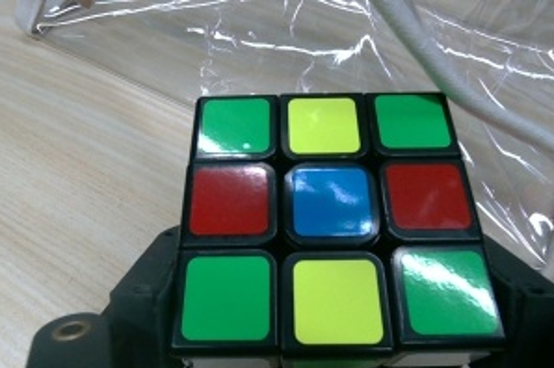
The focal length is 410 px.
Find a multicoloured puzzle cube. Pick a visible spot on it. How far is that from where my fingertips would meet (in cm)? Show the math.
Where the fingertips would meet: at (315, 246), depth: about 11.2 cm
Multicoloured puzzle cube: at (335, 289), depth: about 6.1 cm
Ahead = object depth - fingertip depth = 6.1 - 11.2 = -5.1 cm
Right of the fingertips: about -0.1 cm
Down from the fingertips: about 0.3 cm
Total distance = sqrt(ahead^2 + right^2 + down^2) = sqrt((-5.1)^2 + (-0.1)^2 + 0.3^2) = 5.1 cm
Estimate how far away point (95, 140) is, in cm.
16.1
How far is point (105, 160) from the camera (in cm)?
15.7
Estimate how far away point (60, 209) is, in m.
0.148
